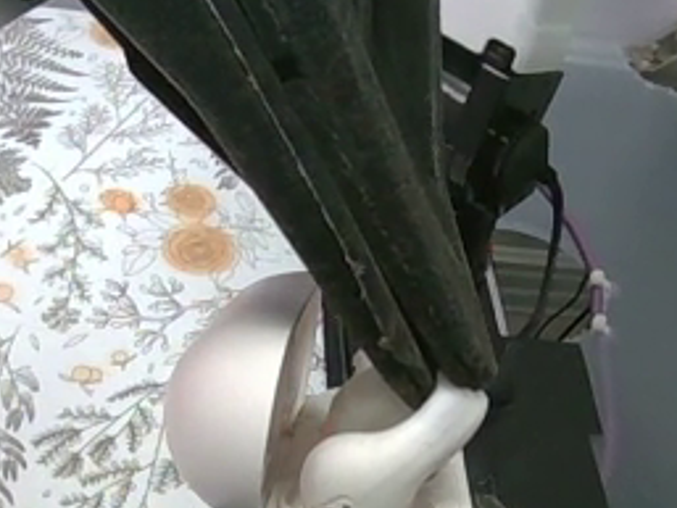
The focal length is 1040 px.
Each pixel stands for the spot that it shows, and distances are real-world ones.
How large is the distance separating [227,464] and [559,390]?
0.43m

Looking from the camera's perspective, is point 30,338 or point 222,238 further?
point 222,238

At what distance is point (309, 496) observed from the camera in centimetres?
11.2

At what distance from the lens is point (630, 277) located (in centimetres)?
60.8

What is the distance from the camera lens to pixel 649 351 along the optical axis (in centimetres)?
56.2

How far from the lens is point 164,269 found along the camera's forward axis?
54.4cm

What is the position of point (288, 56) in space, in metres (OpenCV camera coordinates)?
(-0.005, -0.020, 0.107)

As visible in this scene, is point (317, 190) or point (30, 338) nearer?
point (317, 190)

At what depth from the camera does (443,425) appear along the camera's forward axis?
11.6 cm

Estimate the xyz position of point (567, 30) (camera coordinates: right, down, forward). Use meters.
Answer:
(0.101, -0.097, 0.467)

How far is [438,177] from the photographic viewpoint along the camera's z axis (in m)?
0.13

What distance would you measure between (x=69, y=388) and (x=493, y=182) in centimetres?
21.5

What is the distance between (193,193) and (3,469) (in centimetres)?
21.2

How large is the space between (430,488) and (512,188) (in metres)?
0.38

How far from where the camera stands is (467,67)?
0.46 meters

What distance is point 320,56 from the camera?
107mm

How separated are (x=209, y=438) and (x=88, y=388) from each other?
1.242 feet

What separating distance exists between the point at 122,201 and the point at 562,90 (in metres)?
0.34

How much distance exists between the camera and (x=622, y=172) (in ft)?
2.27

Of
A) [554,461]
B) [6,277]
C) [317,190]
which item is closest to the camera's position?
[317,190]

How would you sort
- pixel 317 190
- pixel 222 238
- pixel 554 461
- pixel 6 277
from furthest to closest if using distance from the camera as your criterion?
pixel 222 238 > pixel 6 277 > pixel 554 461 > pixel 317 190

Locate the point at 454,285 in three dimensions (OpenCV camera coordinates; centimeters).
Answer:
(1.3, 0.4, 11.3)

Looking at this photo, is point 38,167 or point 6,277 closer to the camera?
point 6,277
